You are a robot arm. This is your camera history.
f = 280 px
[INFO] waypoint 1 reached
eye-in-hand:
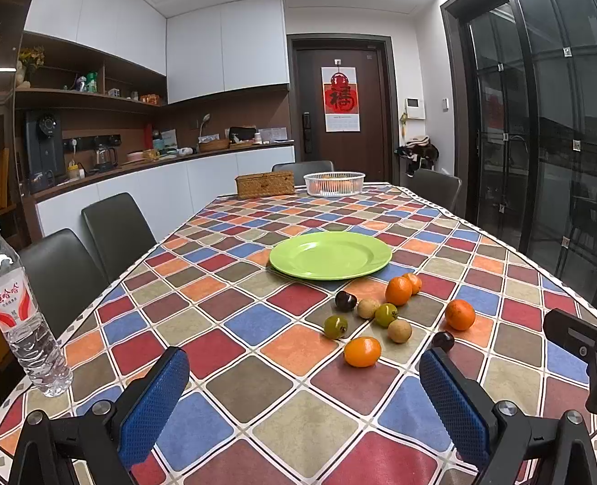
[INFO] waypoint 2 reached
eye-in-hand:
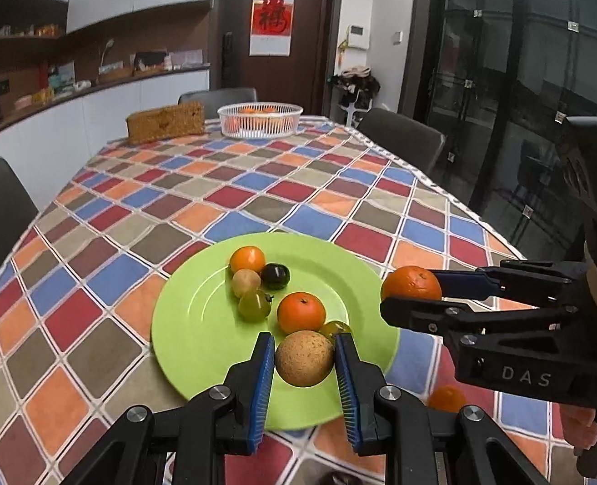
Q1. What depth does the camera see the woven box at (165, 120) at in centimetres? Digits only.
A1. 73.4

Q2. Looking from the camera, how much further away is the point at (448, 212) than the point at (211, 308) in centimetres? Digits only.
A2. 22.0

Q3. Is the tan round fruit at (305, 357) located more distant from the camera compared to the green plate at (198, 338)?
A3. Nope

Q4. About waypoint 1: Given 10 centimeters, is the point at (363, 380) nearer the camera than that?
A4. Nope

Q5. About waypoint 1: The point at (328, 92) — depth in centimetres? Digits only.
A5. 239.7

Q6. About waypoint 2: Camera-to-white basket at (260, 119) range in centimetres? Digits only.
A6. 74.9

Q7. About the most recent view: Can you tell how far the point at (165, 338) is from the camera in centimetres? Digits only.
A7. 19.9

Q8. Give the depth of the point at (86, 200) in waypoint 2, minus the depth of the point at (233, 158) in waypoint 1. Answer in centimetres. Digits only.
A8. -170.0

